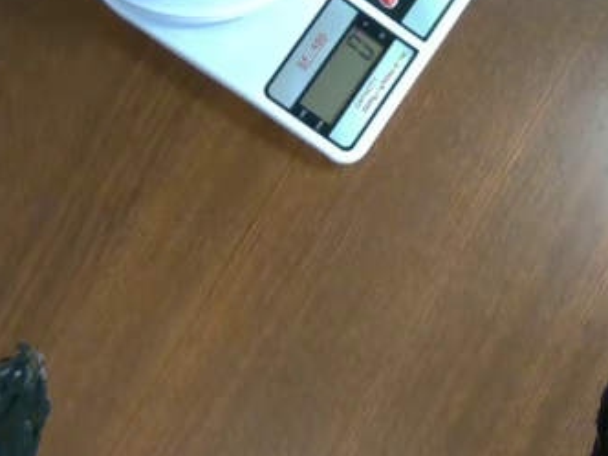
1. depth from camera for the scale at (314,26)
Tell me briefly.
The camera is 31.4 centimeters from the scale at (314,26).
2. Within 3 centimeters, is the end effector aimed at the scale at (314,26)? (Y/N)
Y
